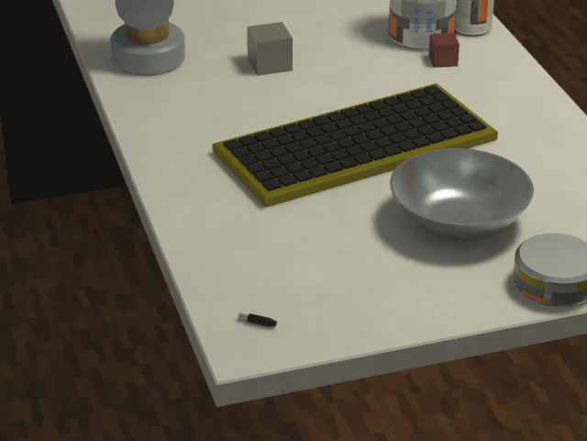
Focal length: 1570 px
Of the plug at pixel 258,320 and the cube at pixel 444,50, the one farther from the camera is the cube.
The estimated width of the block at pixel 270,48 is 0.06m.
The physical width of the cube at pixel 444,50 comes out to 0.04m.
